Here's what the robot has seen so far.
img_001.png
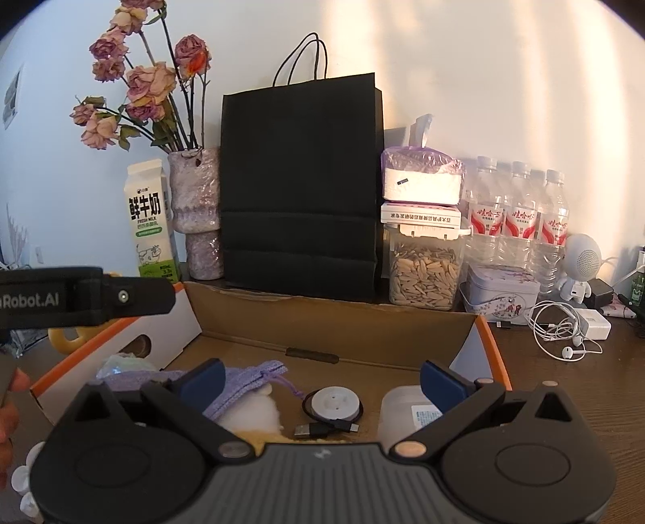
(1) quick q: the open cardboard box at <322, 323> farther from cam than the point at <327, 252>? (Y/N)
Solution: N
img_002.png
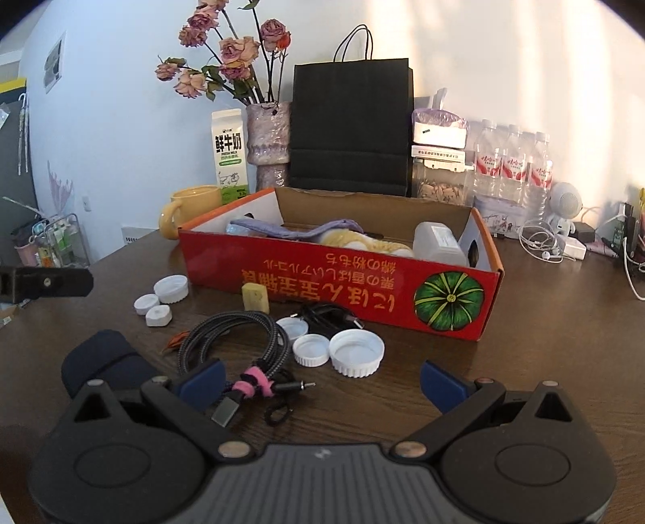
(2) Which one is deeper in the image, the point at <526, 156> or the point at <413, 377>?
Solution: The point at <526, 156>
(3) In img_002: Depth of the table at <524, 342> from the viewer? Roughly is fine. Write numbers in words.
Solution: Twenty-four centimetres
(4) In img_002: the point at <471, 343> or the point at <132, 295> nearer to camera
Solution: The point at <471, 343>
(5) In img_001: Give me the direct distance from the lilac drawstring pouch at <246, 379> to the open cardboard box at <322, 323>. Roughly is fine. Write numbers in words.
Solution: Eleven centimetres
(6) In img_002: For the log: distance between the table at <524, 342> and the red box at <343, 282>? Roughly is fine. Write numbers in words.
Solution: Nineteen centimetres
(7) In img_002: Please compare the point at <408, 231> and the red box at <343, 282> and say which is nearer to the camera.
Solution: The red box at <343, 282>
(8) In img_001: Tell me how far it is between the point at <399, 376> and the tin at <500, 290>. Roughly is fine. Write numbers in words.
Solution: Twenty centimetres
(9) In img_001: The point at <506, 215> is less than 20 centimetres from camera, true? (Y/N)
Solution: N
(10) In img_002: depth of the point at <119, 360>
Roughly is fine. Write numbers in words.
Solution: Eighteen centimetres
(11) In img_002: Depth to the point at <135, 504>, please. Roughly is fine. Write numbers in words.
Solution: Three centimetres
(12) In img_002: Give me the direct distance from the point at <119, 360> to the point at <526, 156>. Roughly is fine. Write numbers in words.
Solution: Seventy-four centimetres
